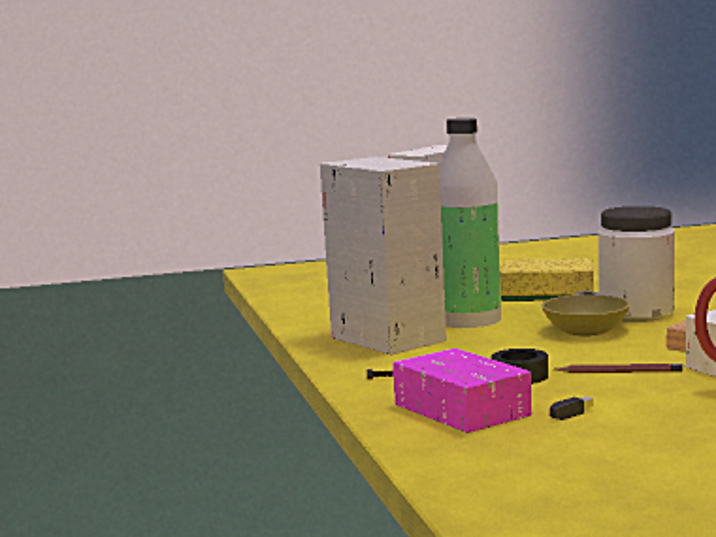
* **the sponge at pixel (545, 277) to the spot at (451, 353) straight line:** 0.3 metres
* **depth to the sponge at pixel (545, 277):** 1.3 metres
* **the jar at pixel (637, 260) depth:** 1.2 metres
